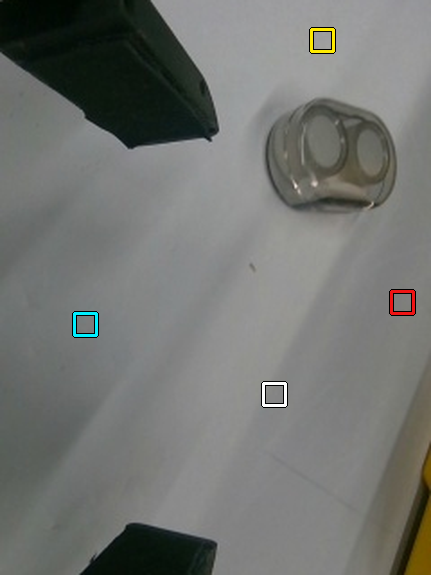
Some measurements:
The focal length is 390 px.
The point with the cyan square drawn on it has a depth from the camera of 11.4cm.
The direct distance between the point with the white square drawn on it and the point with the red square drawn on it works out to 10.2cm.
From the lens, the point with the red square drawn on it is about 21.3cm away.
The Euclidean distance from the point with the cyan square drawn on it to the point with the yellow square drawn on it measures 15.6cm.
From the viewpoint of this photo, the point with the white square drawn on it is 15.8cm away.
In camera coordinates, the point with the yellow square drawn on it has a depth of 17.2cm.
